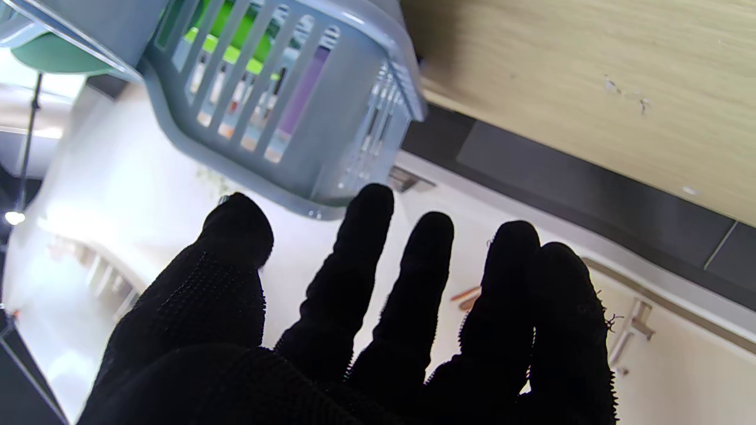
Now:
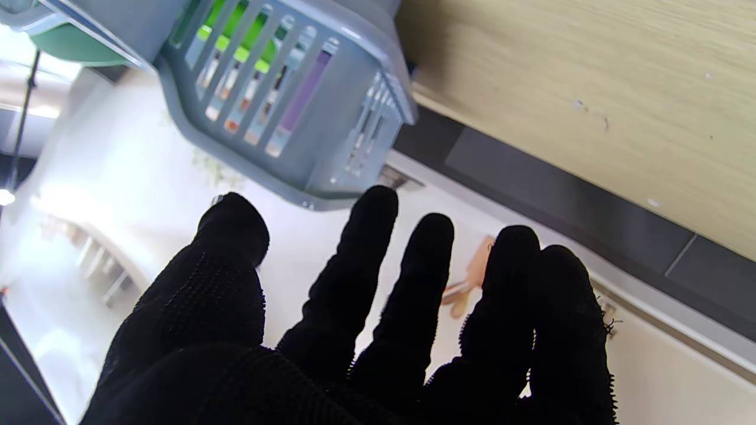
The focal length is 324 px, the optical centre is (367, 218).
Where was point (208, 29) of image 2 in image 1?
[195, 30]
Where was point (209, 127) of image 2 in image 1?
[202, 135]
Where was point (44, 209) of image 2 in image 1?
[51, 229]
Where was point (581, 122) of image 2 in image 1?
[611, 106]
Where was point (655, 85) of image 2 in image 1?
[710, 55]
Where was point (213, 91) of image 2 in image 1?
[204, 95]
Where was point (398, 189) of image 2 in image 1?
[408, 190]
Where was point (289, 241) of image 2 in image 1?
[296, 249]
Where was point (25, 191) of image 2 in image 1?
[32, 213]
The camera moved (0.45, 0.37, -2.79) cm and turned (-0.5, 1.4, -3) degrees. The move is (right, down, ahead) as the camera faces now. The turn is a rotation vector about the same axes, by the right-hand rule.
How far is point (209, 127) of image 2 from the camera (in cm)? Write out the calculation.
In image 1: (202, 135)
Lens distortion: small
Corrected for the turn = (202, 135) rotated by (0.5, -1.4, 3) degrees = (196, 122)
Shift in x = 196 - 209 = -13 px
Pixels from centre = 196 - 367 = -171 px
Depth = (focal length * move right - pixels from centre * move ahead) / shift = (324 * 0.45 - (-171) * (-2.79)) / (-13) = (145.8 - 477.09) / (-13) = -331.29 / (-13) = 25.5 cm
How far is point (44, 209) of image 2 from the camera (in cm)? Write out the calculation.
In image 1: (51, 229)
Lens distortion: small
Corrected for the turn = (51, 229) rotated by (0.5, -1.4, 3) degrees = (35, 209)
Shift in x = 35 - 44 = -9 px, too small to triangulate
Estimated depth ≈ 98.5 cm
